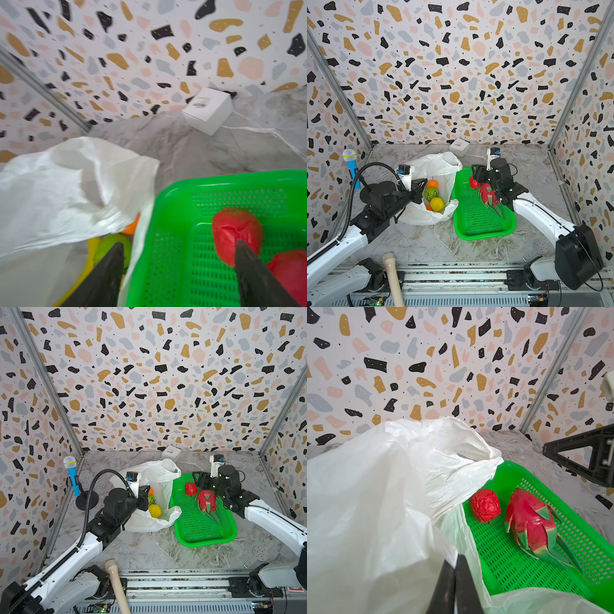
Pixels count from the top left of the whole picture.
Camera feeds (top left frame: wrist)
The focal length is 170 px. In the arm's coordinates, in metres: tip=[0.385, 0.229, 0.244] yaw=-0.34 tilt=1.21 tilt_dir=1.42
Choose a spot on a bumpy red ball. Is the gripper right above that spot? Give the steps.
Bumpy red ball: pixel (236, 231)
Spot straight below the gripper: (245, 284)
Offset right in the picture ~ 0.012 m (measured parallel to the ground, though from here the point appears left of the landing spot)
Offset up in the picture ~ 0.049 m
Picture right, in the arm's axes = (cos(yaw), sin(yaw)) = (cos(-0.34), sin(-0.34)) = (0.943, -0.333)
Picture up, in the arm's axes = (-sin(yaw), cos(yaw)) = (0.333, 0.943)
Move = offset right * picture right + offset up * picture up = 0.012 * (0.943, -0.333) + 0.049 * (0.333, 0.943) = (0.028, 0.042) m
Goal = tip + move = (0.385, 0.229) + (0.028, 0.042) = (0.413, 0.271) m
Length of the move = sqrt(0.028**2 + 0.042**2) = 0.050 m
Lined up (within 0.02 m)? 0.050 >= 0.02, so no
